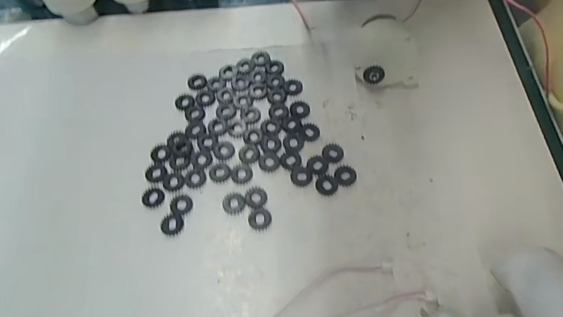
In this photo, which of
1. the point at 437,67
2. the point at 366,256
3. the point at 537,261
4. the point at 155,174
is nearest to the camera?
the point at 537,261

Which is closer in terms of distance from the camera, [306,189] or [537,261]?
[537,261]

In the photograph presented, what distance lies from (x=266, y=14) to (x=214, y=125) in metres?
0.09

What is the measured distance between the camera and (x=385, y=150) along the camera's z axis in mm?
201

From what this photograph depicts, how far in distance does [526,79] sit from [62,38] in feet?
0.90

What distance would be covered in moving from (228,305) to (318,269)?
0.04 metres

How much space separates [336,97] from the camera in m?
0.21

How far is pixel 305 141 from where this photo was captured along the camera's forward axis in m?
0.20

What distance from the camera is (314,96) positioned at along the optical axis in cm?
21.6

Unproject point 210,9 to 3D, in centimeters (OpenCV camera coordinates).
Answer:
(-4.5, -9.4, 25.1)

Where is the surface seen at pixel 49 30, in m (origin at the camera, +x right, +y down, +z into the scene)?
(-0.145, -0.080, 0.249)

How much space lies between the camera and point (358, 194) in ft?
0.62

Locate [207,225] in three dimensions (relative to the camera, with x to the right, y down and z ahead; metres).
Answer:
(-0.035, 0.031, 0.185)

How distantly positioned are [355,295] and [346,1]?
6.94 inches

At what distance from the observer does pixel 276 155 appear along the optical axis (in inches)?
7.86

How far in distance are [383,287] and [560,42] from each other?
145 mm

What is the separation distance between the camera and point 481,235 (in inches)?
6.92

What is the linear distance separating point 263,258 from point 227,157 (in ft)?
0.18

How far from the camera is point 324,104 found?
21.4 cm

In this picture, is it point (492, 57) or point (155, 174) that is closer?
point (155, 174)

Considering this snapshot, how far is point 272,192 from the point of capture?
191 millimetres

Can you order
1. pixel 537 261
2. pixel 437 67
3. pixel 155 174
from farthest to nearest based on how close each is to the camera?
pixel 437 67
pixel 155 174
pixel 537 261

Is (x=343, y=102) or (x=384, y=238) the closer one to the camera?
(x=384, y=238)
